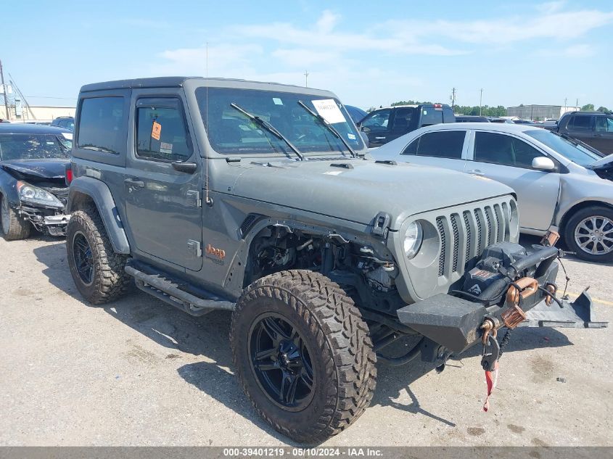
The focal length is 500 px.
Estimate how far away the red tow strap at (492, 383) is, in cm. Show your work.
Edge pixels: (497, 361), (484, 411)
Physical span ≈ 29.1 cm
Span in pixels = sqrt((497 - 484)^2 + (411 - 361)^2) = 52 px
Distance from the camera = focal length * physical span / span in pixels = 500 * 29.1 / 52 = 279.8 cm
